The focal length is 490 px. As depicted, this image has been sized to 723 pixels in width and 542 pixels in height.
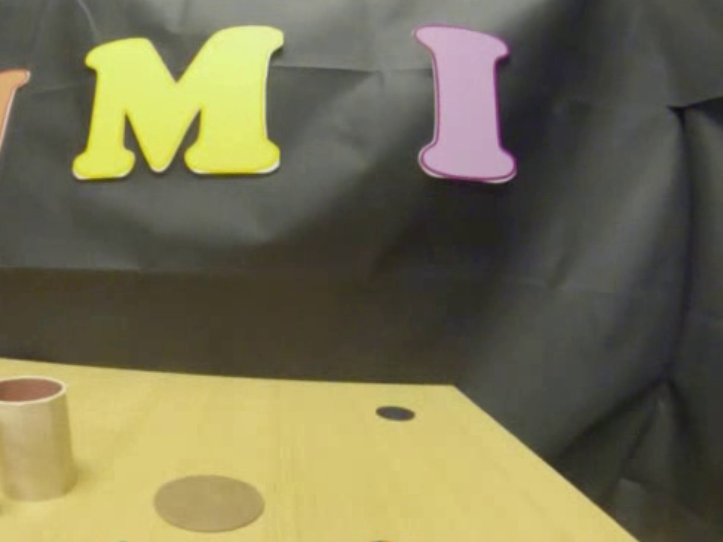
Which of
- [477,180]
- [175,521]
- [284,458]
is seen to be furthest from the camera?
[477,180]

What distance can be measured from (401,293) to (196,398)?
0.344 metres

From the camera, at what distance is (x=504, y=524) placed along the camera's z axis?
0.314 metres

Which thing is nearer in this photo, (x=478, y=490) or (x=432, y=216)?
(x=478, y=490)

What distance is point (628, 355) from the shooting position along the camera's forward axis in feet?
2.328

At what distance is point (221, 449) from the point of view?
0.412 meters

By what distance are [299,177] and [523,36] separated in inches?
19.94

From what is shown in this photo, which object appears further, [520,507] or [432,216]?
[432,216]

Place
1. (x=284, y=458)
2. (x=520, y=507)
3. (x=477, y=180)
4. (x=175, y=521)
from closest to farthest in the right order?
1. (x=175, y=521)
2. (x=520, y=507)
3. (x=284, y=458)
4. (x=477, y=180)

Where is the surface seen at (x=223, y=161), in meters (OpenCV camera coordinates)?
(-0.205, -0.199, 0.698)

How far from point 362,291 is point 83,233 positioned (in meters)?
0.456

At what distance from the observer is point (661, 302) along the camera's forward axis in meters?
0.707

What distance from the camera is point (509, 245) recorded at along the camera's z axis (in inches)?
28.00

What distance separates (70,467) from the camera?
0.945 feet

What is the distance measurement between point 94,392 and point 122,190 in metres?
0.365

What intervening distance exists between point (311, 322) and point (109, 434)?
363 millimetres

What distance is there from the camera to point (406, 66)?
0.707 metres

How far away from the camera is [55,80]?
2.247 ft

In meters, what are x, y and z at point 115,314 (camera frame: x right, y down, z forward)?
(-0.385, 0.069, 0.670)

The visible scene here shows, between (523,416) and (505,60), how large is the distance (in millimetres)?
658

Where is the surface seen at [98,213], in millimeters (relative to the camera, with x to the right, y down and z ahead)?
(-410, -119, 669)

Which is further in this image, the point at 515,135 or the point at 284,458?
the point at 515,135

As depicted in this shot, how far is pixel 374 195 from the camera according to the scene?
0.696 meters
